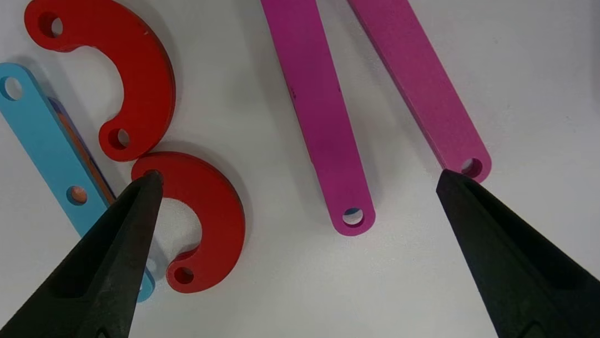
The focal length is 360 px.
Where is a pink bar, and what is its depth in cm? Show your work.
Location: (418, 83)
Opposite edges: (403, 97), (446, 72)
Size in the image = √((446 − 403)² + (97 − 72)²) = 50 px
Physical size ≈ 1.9 cm
Distance = focal length × physical size / size in the image = 360 × 1.9 / 50 = 13.7 cm
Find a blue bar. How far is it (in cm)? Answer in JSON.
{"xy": [43, 138], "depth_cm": 15.2}
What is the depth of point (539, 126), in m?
0.154
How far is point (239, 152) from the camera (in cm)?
16.3
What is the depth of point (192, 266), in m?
0.173
